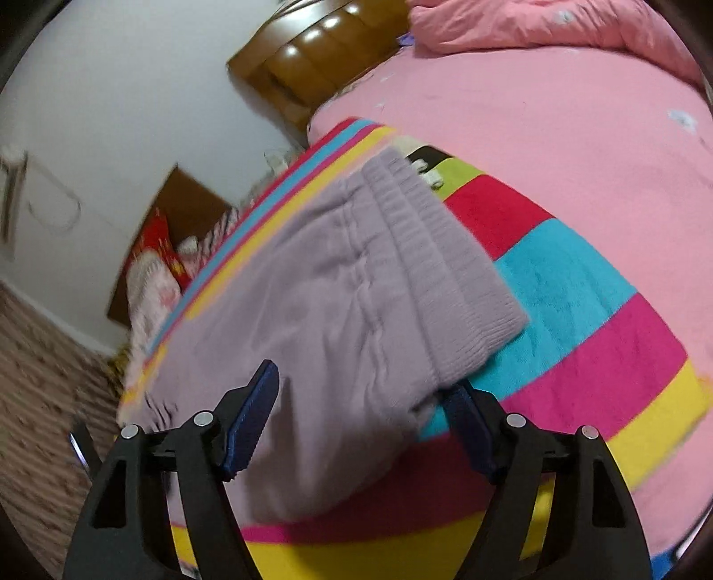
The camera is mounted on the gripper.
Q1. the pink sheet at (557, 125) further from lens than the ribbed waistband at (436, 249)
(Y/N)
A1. Y

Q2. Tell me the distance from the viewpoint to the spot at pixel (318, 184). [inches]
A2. 12.8 inches

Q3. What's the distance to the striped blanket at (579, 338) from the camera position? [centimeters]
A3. 9.0 centimeters

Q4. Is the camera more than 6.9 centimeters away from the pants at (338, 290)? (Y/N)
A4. Y

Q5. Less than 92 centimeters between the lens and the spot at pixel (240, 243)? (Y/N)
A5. Y

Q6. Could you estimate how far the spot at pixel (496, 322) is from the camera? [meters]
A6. 0.101 meters

